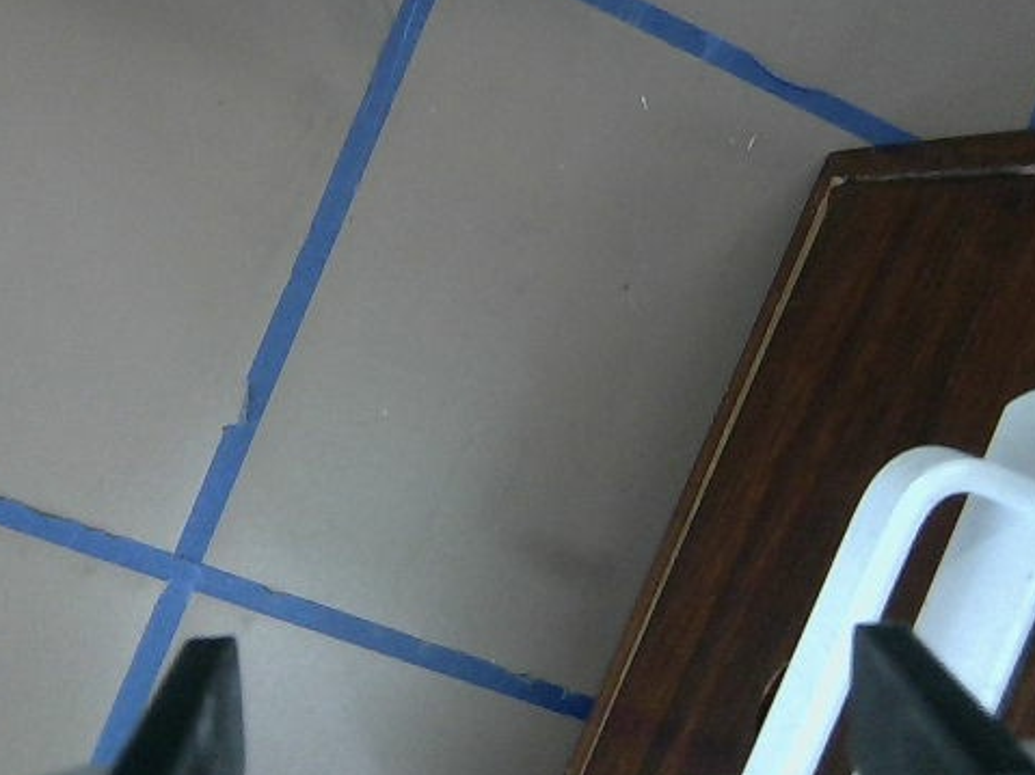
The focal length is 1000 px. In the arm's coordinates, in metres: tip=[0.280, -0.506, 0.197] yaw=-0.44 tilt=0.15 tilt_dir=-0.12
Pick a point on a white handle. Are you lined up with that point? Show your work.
White handle: pixel (1033, 478)
Spot straight below the gripper: (421, 425)
Gap right in the image ≈ 0.116 m
Gap up in the image ≈ 0.012 m (as if seen from straight overhead; perspective puts the point's pixel below the landing spot)
Image right, in the arm's axes = (cos(yaw), sin(yaw)) = (cos(-0.44), sin(-0.44)) = (0.905, -0.426)
Image up, in the arm's axes = (-sin(yaw), cos(yaw)) = (0.426, 0.905)
Move = gap right × image right + gap up × image up = 0.116 × (0.905, -0.426) + 0.012 × (0.426, 0.905) = (0.110, -0.039) m
Target = tip + move = (0.280, -0.506) + (0.110, -0.039) = (0.390, -0.545) m
Distance to move = √(0.110² + (-0.039)²) = 0.117 m
Lined up (within 0.02 m)? 0.117 ≥ 0.02, so no
